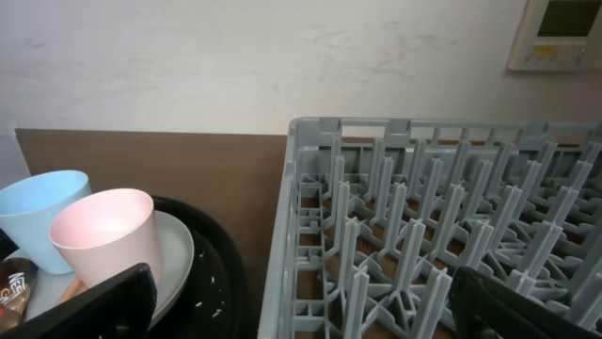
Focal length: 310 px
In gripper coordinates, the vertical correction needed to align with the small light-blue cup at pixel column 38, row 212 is 2.7 inches down.
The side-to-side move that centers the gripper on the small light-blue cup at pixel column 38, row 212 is 8.7 inches to the left.
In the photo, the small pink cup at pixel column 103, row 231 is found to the left of the gripper.
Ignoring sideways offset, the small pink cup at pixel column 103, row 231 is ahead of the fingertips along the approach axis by 6.3 inches.
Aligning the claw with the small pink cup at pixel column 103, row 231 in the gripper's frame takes 7.2 inches to the left and 3.9 inches down.
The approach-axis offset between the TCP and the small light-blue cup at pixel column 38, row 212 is 5.7 inches.
